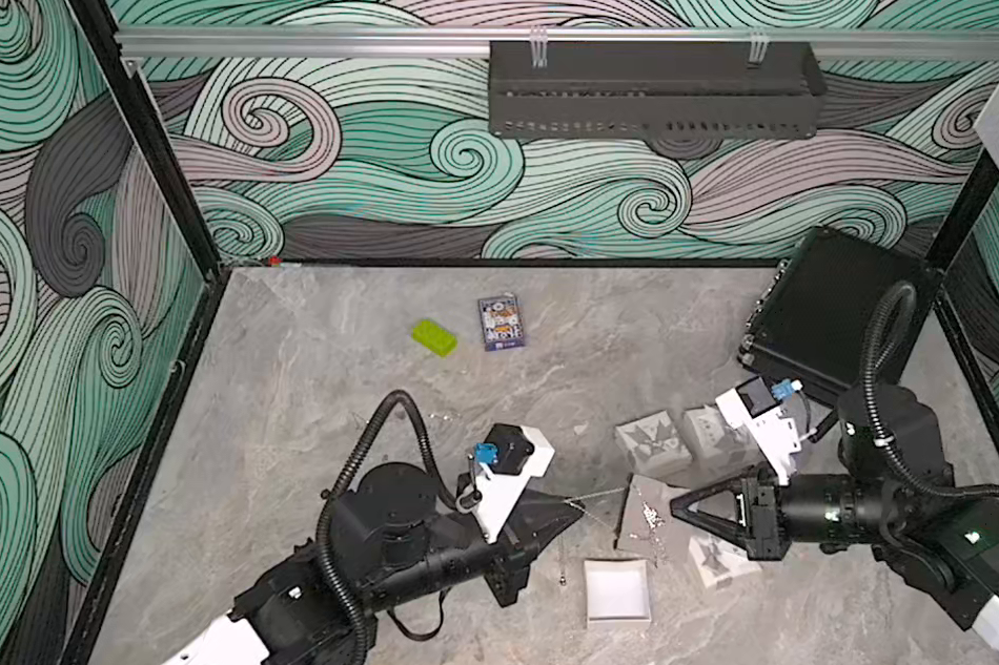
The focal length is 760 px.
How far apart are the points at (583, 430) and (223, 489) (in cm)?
47.2
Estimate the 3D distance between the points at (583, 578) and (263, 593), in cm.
42.5
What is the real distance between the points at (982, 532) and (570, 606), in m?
0.48
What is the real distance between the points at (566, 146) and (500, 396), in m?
0.38
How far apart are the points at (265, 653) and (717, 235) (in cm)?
93.9
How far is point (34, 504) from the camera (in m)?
0.85
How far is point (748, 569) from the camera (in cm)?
89.1
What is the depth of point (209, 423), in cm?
104.2
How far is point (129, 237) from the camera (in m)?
1.05
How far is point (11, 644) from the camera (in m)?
0.81
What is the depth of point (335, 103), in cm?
106.4
